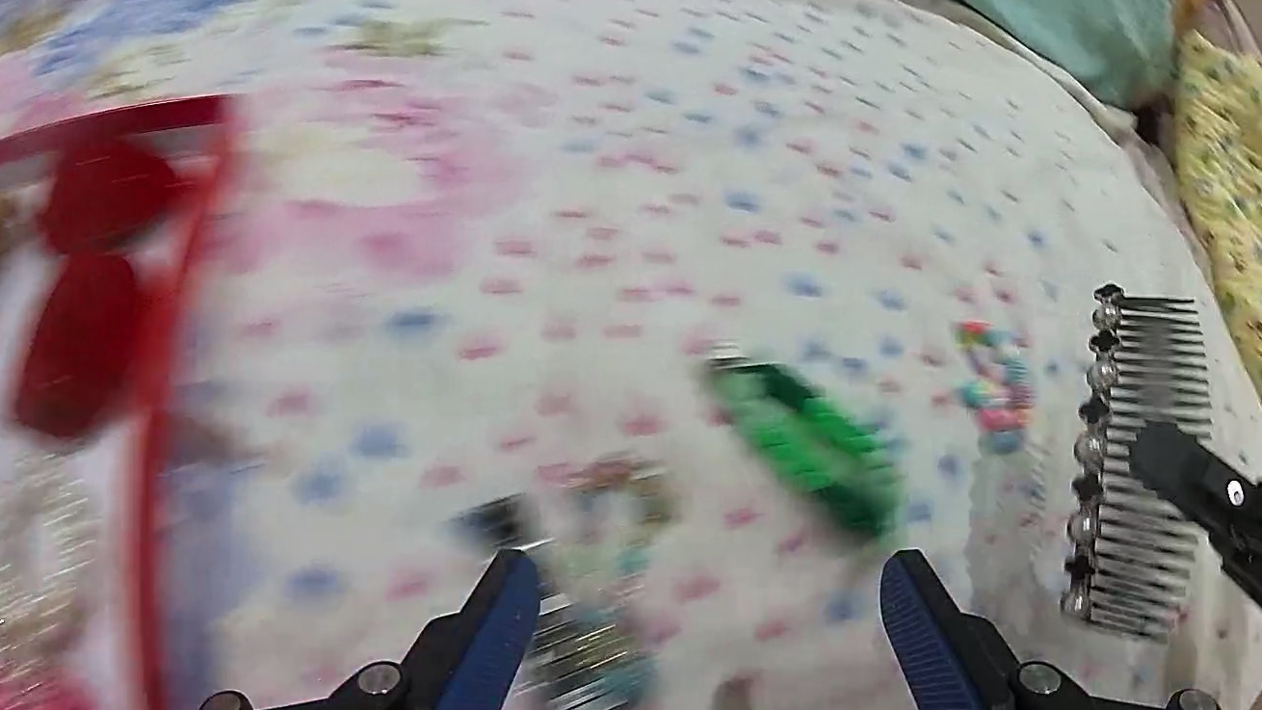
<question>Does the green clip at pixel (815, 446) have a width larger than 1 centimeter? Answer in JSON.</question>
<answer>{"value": true}</answer>
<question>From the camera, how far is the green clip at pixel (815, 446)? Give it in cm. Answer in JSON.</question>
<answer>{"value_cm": 20.0}</answer>
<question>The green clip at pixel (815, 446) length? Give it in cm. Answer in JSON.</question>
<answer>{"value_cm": 8.6}</answer>
